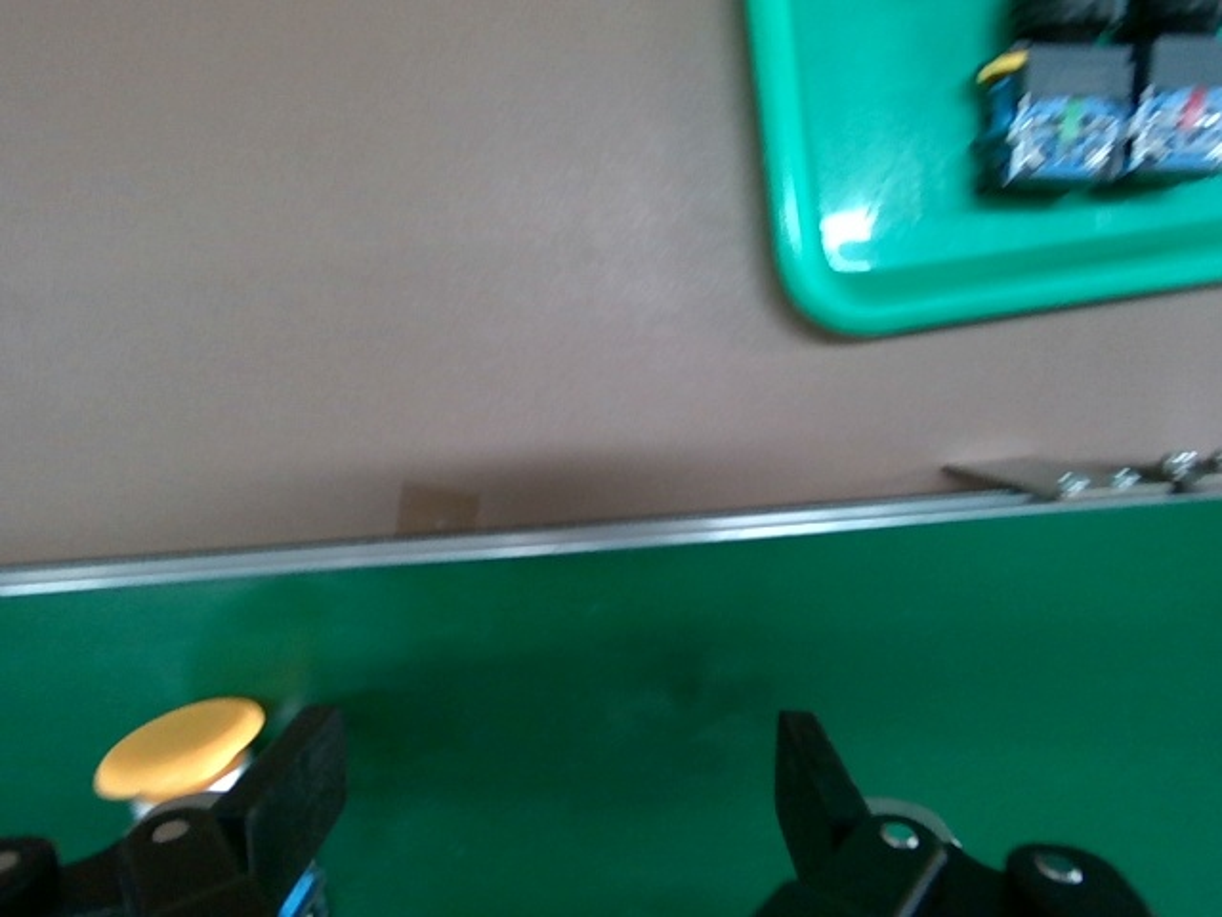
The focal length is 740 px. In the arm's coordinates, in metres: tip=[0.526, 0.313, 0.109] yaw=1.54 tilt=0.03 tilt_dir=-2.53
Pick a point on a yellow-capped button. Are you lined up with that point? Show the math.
Yellow-capped button: pixel (180, 753)
Where the gripper would land: (578, 660)
Gap right in the picture ≈ -0.103 m
Gap up in the picture ≈ -0.017 m
Picture right, in the arm's axes = (cos(yaw), sin(yaw)) = (cos(1.54), sin(1.54)) = (0.031, 1.000)
Picture up, in the arm's axes = (-sin(yaw), cos(yaw)) = (-1.000, 0.031)
Move = gap right * picture right + gap up * picture up = -0.103 * (0.031, 1.000) + (-0.017) * (-1.000, 0.031) = (0.014, -0.104) m
New position = tip + move = (0.526, 0.313) + (0.014, -0.104) = (0.540, 0.209) m
Distance to move = sqrt(0.014^2 + (-0.104)^2) = 0.105 m
Lined up (within 0.02 m)? 0.105 >= 0.02, so no
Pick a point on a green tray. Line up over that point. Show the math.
Green tray: pixel (888, 243)
Where the gripper would land: (578, 660)
Gap right in the picture ≈ 0.108 m
Gap up in the picture ≈ 0.125 m
Picture right, in the arm's axes = (cos(yaw), sin(yaw)) = (cos(1.54), sin(1.54)) = (0.031, 1.000)
Picture up, in the arm's axes = (-sin(yaw), cos(yaw)) = (-1.000, 0.031)
Move = gap right * picture right + gap up * picture up = 0.108 * (0.031, 1.000) + 0.125 * (-1.000, 0.031) = (-0.122, 0.112) m
New position = tip + move = (0.526, 0.313) + (-0.122, 0.112) = (0.404, 0.425) m
Distance to move = sqrt((-0.122)^2 + 0.112^2) = 0.166 m
Lined up before moving (within 0.02 m)? 0.166 >= 0.02, so no
